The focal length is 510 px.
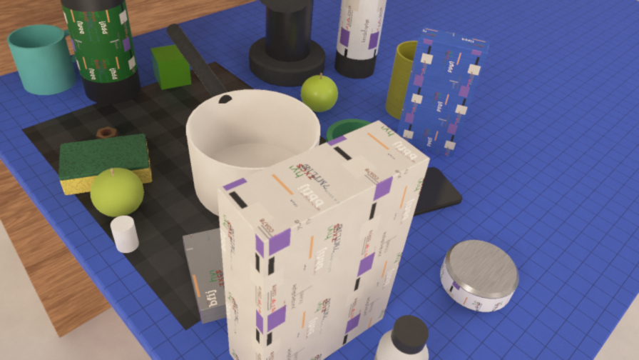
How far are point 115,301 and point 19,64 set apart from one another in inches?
18.19

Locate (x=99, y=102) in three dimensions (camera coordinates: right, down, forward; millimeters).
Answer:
(-354, -124, 818)

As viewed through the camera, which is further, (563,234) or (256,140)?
(256,140)

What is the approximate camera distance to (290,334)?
43.9cm

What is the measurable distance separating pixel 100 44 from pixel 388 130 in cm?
52.2

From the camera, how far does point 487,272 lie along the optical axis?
581 mm

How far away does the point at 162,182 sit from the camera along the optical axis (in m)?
0.697

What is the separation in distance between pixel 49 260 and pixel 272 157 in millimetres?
855

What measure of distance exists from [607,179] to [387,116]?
13.91 inches

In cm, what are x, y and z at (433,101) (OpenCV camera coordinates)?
(16.5, -11.4, 73.9)

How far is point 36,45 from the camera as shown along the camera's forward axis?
33.22 inches

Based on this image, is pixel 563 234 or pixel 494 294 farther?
pixel 563 234

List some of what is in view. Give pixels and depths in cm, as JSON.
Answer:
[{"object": "cylinder", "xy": [125, 233], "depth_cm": 58.3}, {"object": "mug", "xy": [43, 61], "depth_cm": 78.9}, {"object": "can", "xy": [478, 276], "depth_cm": 57.7}, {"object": "pot", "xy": [239, 128], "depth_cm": 74.7}]

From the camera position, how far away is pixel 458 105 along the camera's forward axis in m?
0.730

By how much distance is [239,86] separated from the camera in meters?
0.888

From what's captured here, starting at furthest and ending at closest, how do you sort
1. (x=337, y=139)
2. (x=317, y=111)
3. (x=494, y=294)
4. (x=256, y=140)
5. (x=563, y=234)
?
(x=317, y=111) > (x=256, y=140) > (x=563, y=234) > (x=494, y=294) > (x=337, y=139)

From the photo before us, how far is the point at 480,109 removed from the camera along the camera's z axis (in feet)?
2.941

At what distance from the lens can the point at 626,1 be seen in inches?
52.70
